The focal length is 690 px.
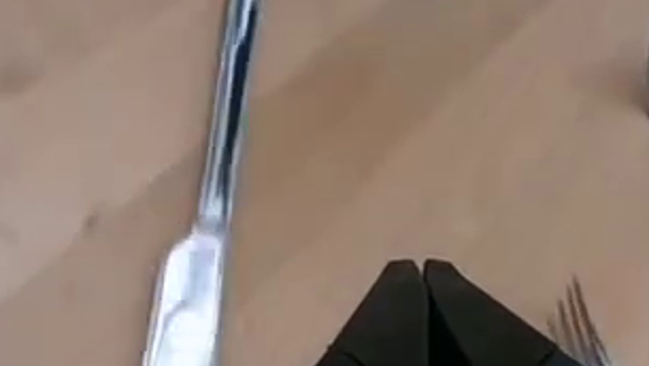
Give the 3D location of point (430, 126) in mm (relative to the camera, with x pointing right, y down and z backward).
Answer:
(42, -22, -268)

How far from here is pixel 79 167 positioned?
0.21m

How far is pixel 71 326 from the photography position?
19.2cm

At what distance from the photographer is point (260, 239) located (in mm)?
223

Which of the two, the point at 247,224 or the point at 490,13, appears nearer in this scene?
the point at 247,224

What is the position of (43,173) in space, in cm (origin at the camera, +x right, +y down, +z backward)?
(-8.1, -0.3, -20.4)

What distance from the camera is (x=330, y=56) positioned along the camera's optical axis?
262 millimetres

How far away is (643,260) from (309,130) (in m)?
0.16

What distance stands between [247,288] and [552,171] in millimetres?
143

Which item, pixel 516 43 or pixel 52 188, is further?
pixel 516 43

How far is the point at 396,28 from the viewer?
0.919 ft

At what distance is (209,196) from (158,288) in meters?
0.03

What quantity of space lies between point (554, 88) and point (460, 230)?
3.68 inches

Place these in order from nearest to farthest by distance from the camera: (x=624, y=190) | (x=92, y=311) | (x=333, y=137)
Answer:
(x=92, y=311), (x=333, y=137), (x=624, y=190)

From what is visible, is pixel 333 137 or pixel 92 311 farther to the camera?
pixel 333 137

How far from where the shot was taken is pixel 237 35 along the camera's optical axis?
0.25m

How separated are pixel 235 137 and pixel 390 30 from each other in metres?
0.09

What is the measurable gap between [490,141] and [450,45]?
0.147 ft

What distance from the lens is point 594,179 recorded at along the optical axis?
293mm

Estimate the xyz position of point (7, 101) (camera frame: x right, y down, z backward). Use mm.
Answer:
(-94, -24, -208)

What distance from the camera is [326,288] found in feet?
0.74

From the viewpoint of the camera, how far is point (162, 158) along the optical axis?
220 millimetres

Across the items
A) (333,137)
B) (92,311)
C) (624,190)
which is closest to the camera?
(92,311)
